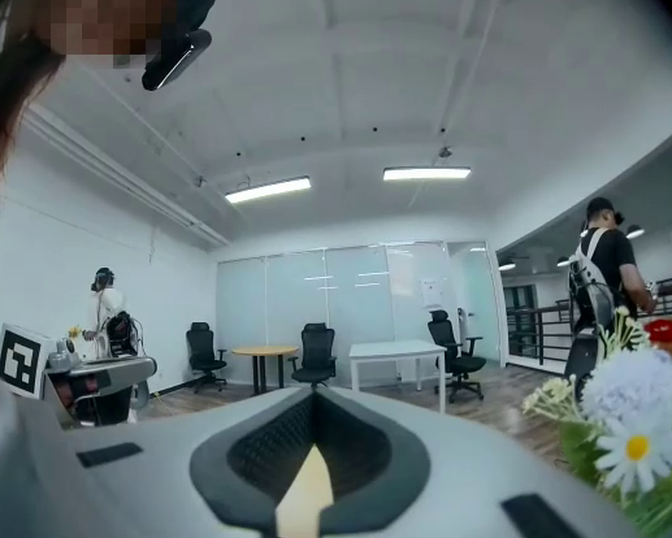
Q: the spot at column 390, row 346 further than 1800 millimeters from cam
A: yes
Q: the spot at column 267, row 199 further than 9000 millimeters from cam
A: no
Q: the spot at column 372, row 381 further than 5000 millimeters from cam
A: no
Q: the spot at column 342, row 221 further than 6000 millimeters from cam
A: no
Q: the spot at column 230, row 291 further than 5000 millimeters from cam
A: no
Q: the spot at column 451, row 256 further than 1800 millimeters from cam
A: yes
